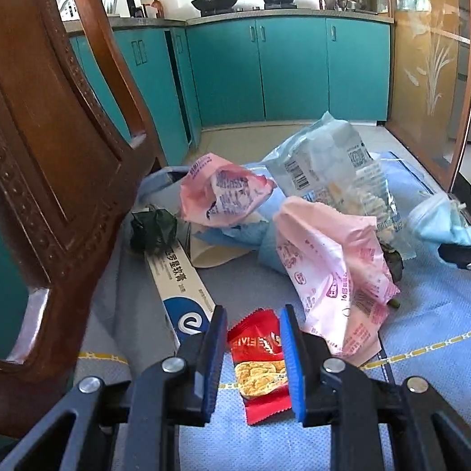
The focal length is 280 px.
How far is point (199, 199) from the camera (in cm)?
23.5
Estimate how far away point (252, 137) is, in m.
1.585
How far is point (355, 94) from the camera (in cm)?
151.4
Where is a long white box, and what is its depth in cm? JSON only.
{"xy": [184, 291], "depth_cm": 23.4}
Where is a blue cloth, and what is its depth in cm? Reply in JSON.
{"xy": [442, 329], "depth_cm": 19.0}
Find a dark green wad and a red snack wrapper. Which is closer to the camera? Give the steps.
Dark green wad: at (153, 228), depth ≈ 25.8 cm
Red snack wrapper: at (260, 367), depth ≈ 17.6 cm
Comparison: 17.6 < 25.8
Closer: red snack wrapper
